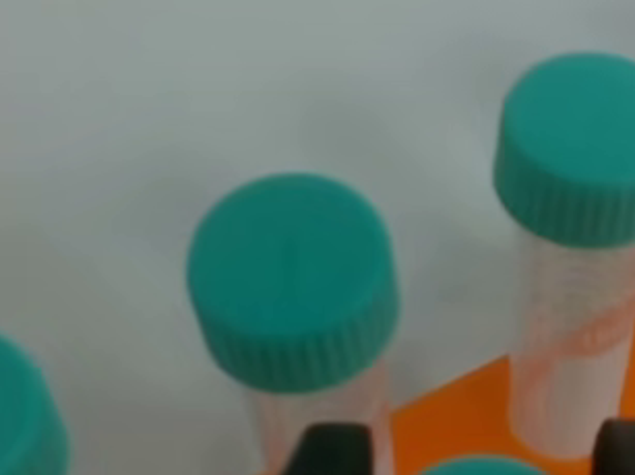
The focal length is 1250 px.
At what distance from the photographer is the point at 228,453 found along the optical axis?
0.243 m

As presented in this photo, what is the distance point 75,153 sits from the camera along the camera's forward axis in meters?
0.298

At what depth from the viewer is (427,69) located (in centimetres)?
30.6

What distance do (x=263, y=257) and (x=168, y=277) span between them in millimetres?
150

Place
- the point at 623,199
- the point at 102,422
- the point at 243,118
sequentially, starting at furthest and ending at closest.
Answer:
the point at 243,118
the point at 102,422
the point at 623,199

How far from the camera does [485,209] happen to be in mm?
275

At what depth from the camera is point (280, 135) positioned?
0.297 meters

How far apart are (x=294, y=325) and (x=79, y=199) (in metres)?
0.177

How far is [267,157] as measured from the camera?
29.2 centimetres

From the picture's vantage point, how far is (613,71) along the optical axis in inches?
5.28

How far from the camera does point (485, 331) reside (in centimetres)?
25.5

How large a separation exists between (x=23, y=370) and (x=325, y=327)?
27 mm

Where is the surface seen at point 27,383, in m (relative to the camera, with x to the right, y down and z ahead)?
(-0.026, 0.013, 0.116)

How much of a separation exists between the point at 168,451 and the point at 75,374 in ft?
0.090

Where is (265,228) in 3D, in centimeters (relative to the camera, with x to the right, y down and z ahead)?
(-0.5, -0.1, 12.8)

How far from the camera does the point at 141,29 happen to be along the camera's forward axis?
323 millimetres

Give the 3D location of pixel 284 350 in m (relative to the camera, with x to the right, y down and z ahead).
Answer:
(-0.003, 0.011, 0.121)

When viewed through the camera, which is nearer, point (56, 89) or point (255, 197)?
point (255, 197)

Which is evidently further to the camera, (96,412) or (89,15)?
(89,15)

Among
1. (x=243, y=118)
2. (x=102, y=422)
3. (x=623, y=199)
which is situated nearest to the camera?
(x=623, y=199)

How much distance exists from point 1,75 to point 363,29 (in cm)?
8.9
